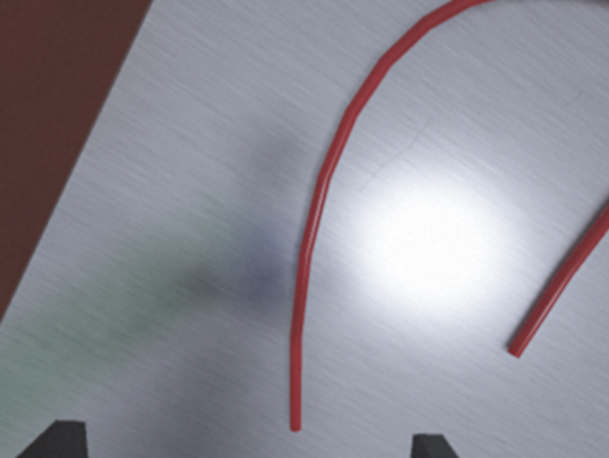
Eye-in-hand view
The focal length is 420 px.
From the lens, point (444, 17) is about 17 centimetres away.
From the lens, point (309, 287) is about 19 centimetres away.
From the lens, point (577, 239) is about 19 centimetres away.
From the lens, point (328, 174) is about 18 centimetres away.
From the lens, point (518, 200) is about 19 centimetres away.
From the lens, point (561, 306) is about 20 centimetres away.
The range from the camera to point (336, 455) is 21 centimetres.
